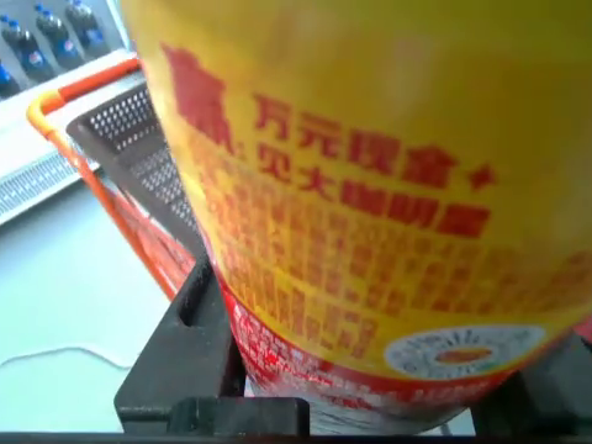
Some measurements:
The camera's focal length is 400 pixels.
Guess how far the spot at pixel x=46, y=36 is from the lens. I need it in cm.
150.9
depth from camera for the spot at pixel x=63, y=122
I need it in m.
0.620
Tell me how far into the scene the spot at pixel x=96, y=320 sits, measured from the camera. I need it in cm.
138.4
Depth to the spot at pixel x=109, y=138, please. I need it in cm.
65.7
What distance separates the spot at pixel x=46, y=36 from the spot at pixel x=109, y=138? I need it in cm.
118.4
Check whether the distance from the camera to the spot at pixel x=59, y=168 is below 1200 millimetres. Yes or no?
no
